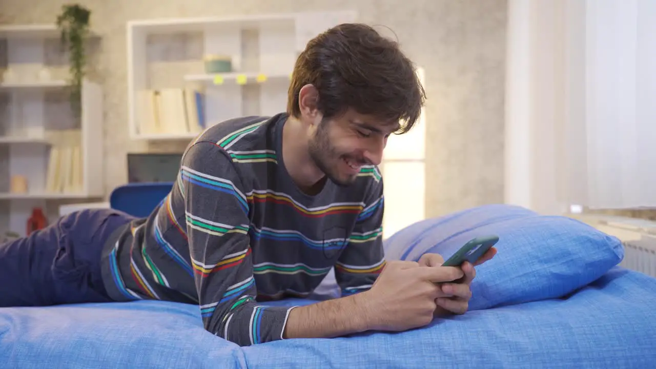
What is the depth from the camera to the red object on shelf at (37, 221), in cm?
387.3
